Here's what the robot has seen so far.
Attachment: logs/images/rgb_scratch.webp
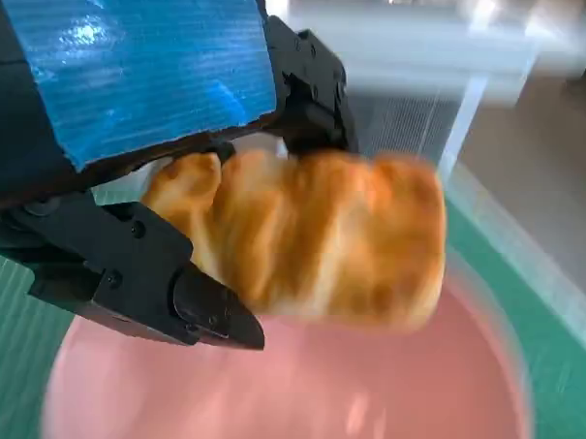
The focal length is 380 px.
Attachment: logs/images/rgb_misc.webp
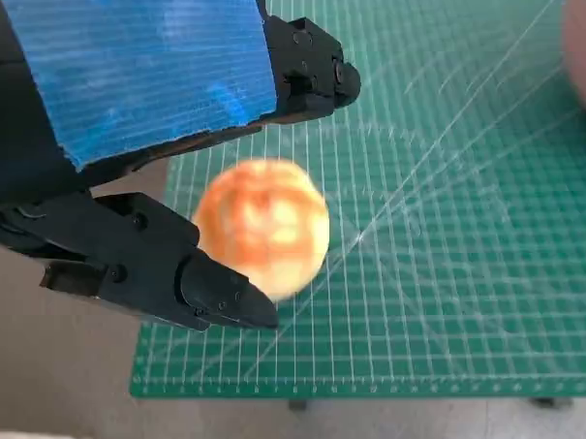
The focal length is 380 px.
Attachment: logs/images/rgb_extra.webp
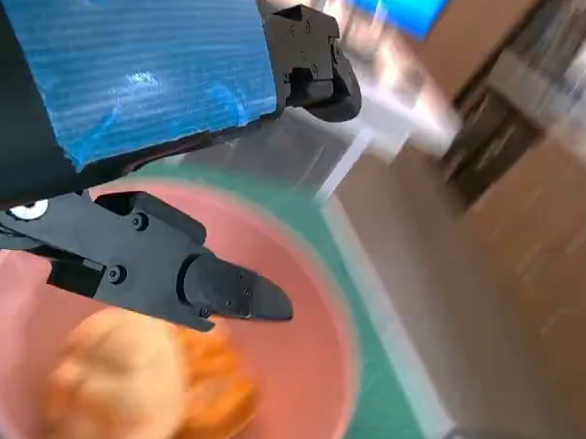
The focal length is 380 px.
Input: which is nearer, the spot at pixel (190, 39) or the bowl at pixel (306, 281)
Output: the spot at pixel (190, 39)
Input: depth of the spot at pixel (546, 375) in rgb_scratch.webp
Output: 24.3cm
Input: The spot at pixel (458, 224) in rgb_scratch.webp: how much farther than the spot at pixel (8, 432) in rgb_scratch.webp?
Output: 12.5cm
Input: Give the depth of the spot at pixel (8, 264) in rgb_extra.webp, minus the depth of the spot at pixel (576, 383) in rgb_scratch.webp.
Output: -7.5cm
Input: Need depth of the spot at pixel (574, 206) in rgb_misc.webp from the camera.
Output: 22.3cm
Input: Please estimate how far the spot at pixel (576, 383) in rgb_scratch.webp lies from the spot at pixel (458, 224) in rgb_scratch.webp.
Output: 13.9cm
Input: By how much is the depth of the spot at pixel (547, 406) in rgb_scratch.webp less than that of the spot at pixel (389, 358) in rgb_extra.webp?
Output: 21.4cm
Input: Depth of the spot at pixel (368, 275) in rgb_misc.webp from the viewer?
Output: 20.9cm
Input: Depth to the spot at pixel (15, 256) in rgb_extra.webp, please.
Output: 17.1cm
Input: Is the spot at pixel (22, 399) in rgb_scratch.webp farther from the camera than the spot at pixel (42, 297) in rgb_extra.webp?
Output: yep
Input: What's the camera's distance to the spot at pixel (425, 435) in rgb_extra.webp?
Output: 38.4cm
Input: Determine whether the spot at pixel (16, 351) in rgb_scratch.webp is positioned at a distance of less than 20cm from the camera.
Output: nope
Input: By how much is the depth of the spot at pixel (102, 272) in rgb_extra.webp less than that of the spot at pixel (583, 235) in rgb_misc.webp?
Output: 13.7cm
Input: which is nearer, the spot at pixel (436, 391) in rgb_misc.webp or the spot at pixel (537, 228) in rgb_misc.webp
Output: the spot at pixel (436, 391) in rgb_misc.webp
